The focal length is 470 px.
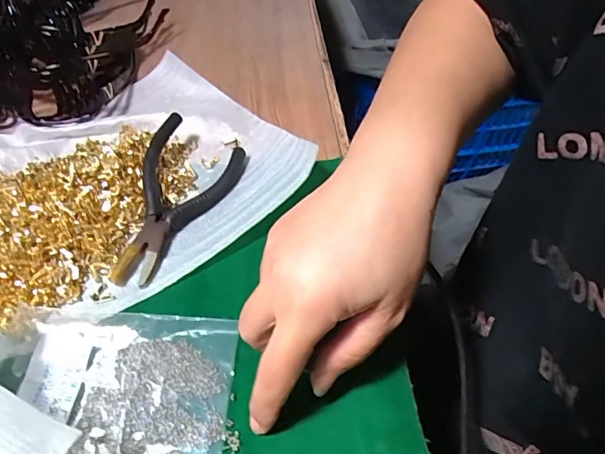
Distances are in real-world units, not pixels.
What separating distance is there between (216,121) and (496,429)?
12.47 inches

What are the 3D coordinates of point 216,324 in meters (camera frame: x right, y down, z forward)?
(-0.053, 0.059, 0.284)

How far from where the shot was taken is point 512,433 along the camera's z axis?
0.987 feet

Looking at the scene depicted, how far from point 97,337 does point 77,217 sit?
0.098 meters

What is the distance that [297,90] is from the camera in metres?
0.466

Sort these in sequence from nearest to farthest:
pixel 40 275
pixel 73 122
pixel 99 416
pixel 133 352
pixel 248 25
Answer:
pixel 99 416 < pixel 133 352 < pixel 40 275 < pixel 73 122 < pixel 248 25

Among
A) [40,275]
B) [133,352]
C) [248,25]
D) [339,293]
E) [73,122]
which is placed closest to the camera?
[339,293]

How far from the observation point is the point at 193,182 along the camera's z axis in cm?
37.0

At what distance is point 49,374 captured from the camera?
0.251 m

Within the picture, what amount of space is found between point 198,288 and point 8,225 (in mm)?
146

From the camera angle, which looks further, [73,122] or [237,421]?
[73,122]

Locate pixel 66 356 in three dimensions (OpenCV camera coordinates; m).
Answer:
(-0.133, 0.073, 0.258)

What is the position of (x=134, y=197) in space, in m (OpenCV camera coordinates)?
(-0.127, -0.022, 0.345)

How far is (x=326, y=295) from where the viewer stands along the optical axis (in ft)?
0.702

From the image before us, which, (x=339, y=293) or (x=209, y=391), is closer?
(x=339, y=293)

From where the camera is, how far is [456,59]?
281 mm

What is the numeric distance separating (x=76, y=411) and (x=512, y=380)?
0.257 m

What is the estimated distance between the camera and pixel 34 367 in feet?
0.825

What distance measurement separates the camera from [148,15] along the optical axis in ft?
1.728

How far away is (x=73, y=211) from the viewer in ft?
1.068

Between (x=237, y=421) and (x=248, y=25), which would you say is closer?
(x=237, y=421)

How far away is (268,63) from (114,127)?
0.608 ft

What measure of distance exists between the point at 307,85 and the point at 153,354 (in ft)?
1.018
